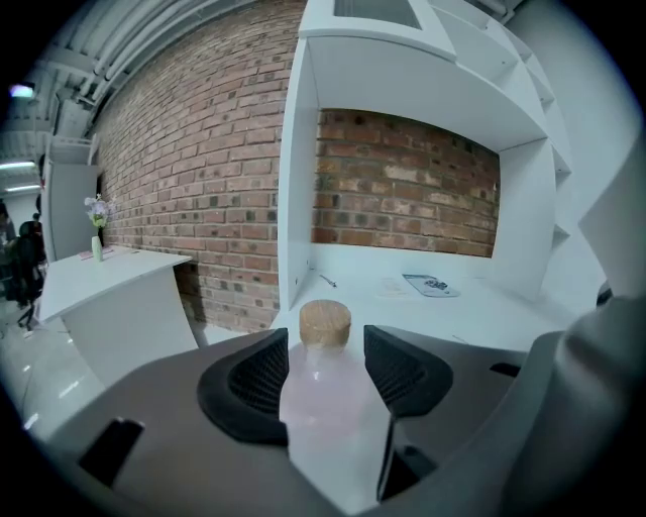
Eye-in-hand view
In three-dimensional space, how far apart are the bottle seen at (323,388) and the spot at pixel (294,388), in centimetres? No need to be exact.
Approx. 3cm.
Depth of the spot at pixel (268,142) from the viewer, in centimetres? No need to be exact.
Approx. 45cm.
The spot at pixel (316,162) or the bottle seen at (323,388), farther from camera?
The spot at pixel (316,162).
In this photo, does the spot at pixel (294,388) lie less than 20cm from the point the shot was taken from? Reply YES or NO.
YES.
